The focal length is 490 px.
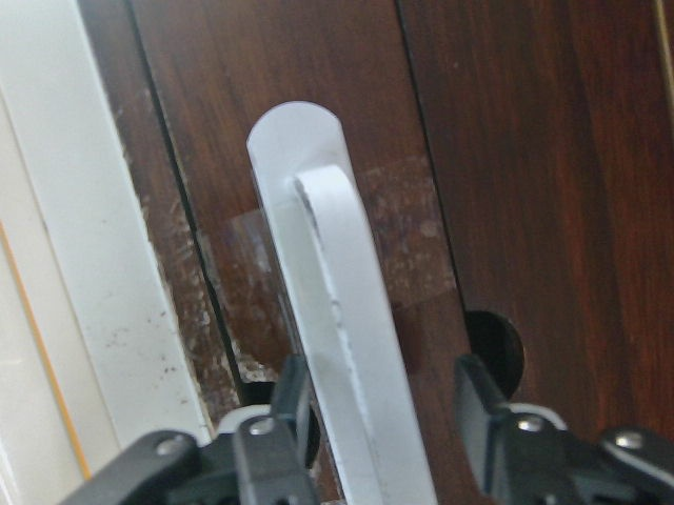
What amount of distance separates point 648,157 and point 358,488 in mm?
156

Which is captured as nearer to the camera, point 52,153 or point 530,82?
point 52,153

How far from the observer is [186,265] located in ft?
0.49

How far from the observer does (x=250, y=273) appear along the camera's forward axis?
6.06 inches

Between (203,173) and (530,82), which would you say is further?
(530,82)

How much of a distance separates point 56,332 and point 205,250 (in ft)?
0.17

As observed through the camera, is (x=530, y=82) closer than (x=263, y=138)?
No

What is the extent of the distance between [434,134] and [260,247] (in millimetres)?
69

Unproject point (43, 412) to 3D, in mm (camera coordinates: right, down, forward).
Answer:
(-93, 50, 150)

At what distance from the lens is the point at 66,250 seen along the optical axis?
147 mm

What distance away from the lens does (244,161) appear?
0.15 metres

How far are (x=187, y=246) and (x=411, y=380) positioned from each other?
0.284ft

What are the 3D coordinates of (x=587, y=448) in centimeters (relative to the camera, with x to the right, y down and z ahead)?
(5.3, 4.4, 10.9)

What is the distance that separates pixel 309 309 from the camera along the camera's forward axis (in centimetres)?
15.2

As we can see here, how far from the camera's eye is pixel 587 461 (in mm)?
105

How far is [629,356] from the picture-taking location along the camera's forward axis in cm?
18.7

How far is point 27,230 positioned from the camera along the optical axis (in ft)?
0.47

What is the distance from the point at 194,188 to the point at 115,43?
0.05 m

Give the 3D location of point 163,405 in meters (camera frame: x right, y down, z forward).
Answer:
(-0.058, 0.050, 0.158)

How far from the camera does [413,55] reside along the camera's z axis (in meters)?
0.16

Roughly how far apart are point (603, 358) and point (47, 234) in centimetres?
19.5
